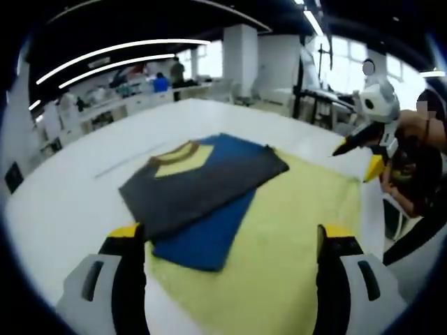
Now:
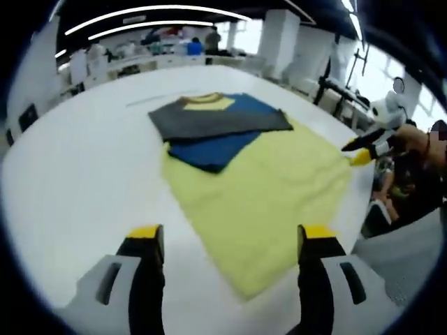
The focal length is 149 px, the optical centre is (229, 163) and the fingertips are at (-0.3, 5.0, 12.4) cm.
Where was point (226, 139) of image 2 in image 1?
[217, 217]
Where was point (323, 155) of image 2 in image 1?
[328, 191]
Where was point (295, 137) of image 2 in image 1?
[294, 179]
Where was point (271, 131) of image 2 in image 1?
[266, 182]
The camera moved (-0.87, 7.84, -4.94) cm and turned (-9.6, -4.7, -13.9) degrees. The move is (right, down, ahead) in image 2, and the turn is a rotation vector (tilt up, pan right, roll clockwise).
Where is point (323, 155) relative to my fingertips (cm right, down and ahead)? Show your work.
In image 1: (328, 191)
Lens distortion: too large to triangulate
Depth ~ 27.6 cm
Right of the camera ~ 20.6 cm
Down from the camera ~ -1.7 cm
Offset = (right, down, depth) - fingertips = (20.6, -1.7, 27.6) - (-0.3, 5.0, 12.4) = (20.9, -6.7, 15.2) cm
If I closed now, would that point be between the fingertips? no
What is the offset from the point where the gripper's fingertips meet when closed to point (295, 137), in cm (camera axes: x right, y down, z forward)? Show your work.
In image 1: (294, 179)
Lens distortion: too large to triangulate
Depth ~ 30.8 cm
Right of the camera ~ 14.9 cm
Down from the camera ~ -5.8 cm
Offset = (right, down, depth) - fingertips = (14.9, -5.8, 30.8) - (-0.3, 5.0, 12.4) = (15.2, -10.8, 18.4) cm
If I closed now, would that point be between the fingertips? no
